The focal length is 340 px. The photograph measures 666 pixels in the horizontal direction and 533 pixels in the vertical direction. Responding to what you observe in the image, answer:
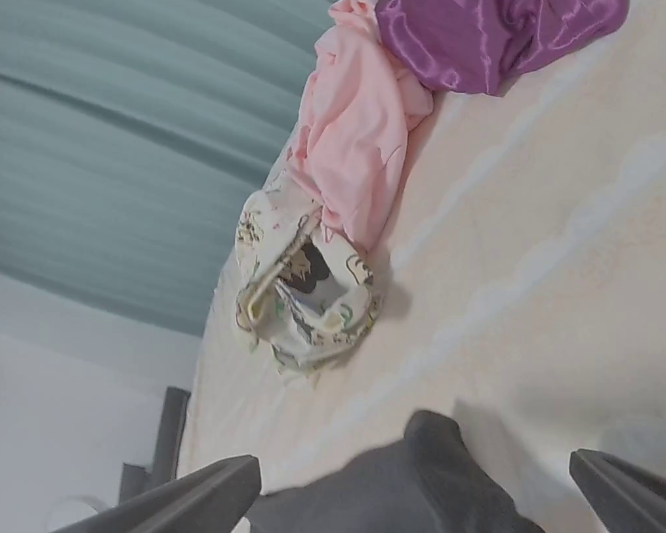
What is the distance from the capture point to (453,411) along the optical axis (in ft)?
0.45

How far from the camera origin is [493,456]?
0.11 meters

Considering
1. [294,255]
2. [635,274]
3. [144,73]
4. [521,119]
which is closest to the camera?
[635,274]

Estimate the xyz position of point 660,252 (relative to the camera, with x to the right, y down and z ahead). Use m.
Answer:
(0.102, -0.007, 0.076)

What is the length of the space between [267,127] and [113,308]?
6.564 ft

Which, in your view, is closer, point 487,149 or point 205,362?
point 487,149

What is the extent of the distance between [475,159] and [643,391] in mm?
152

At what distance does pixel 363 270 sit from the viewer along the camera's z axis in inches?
8.78

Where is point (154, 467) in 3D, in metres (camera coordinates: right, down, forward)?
(-1.345, 1.390, 2.130)

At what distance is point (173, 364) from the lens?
2.64m

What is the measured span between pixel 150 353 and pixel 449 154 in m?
2.94

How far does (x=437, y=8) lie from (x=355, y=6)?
13.5 cm

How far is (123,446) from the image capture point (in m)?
2.30

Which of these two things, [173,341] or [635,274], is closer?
[635,274]

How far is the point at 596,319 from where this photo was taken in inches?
3.57

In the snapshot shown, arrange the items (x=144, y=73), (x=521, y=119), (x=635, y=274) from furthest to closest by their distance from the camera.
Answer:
(x=144, y=73)
(x=521, y=119)
(x=635, y=274)

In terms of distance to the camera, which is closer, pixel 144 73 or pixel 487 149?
pixel 487 149

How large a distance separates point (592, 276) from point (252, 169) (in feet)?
5.93

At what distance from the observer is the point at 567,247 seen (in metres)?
0.11

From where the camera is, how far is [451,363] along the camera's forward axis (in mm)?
148

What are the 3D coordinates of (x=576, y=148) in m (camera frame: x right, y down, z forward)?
(0.102, -0.054, 0.118)

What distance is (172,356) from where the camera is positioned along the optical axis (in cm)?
266.9

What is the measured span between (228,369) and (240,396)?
0.579 ft
